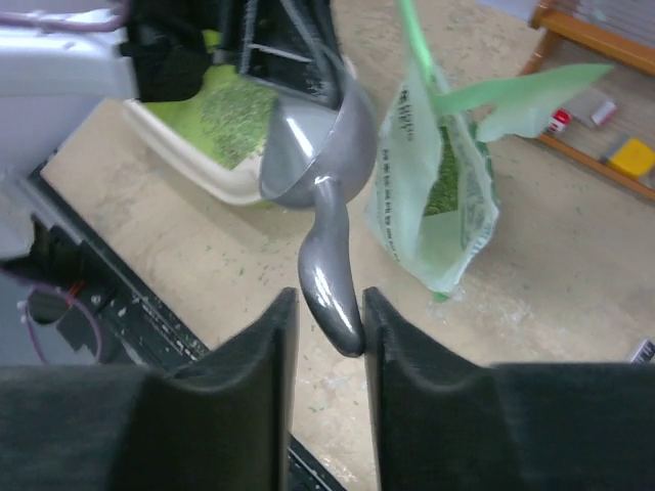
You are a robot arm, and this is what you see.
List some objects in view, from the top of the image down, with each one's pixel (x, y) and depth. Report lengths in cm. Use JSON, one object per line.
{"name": "wooden rack", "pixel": [560, 24], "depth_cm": 43.4}
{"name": "yellow sponge", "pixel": [628, 155], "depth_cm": 51.1}
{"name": "white plastic bin", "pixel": [238, 185], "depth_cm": 54.7}
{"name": "clear plastic bag", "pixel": [433, 206], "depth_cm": 50.0}

